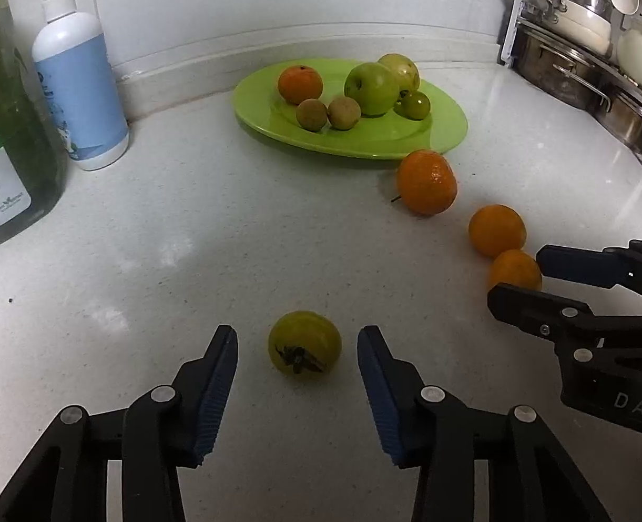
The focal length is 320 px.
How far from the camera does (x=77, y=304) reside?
144 mm

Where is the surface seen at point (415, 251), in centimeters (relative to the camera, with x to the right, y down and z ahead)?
(5.6, -0.5, 18.5)

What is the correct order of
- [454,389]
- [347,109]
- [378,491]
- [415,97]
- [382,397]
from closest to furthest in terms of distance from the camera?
[382,397] < [378,491] < [454,389] < [347,109] < [415,97]

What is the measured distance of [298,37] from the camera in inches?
12.57

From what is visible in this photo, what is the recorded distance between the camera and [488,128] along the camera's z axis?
302 millimetres

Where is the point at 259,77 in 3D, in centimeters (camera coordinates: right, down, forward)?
(-6.1, -18.8, 29.0)

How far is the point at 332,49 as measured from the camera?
13.55 inches

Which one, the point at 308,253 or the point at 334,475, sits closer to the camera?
the point at 334,475

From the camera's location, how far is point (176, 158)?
0.23m

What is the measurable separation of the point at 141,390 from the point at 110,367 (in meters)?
0.02

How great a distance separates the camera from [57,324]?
134 millimetres

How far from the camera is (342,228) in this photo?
192 millimetres

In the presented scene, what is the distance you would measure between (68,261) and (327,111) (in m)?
0.22

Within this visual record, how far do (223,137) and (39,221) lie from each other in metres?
0.17

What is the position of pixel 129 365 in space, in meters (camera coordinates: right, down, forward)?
(-0.090, 0.051, 0.128)

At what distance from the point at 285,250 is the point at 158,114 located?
0.745 feet

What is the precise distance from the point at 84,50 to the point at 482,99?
451 millimetres

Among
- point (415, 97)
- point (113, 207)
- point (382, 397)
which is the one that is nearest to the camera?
point (382, 397)

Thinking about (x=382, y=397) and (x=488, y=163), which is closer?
(x=382, y=397)

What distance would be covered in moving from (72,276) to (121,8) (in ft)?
0.83

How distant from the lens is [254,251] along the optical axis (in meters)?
0.18

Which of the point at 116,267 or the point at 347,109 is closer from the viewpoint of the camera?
the point at 116,267

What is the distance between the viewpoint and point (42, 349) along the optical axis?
0.406ft
